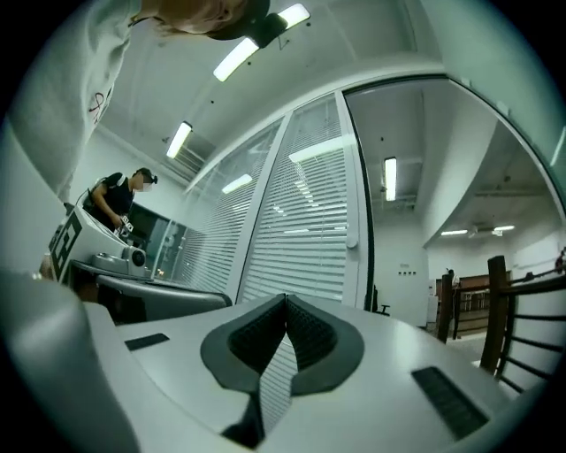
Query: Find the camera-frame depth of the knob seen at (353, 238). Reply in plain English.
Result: Estimated at 32.5 cm.
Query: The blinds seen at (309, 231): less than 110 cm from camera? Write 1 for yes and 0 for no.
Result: 1
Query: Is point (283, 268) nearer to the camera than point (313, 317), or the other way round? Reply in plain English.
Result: The closer one is point (313, 317).
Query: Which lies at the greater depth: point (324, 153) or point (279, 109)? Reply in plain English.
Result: Point (279, 109) is further away.
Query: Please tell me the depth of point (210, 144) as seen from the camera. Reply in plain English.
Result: The depth is 264.8 cm.
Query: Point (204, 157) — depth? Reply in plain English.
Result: 296.0 cm or so.
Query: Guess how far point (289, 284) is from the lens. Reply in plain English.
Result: It's about 40.9 cm away.
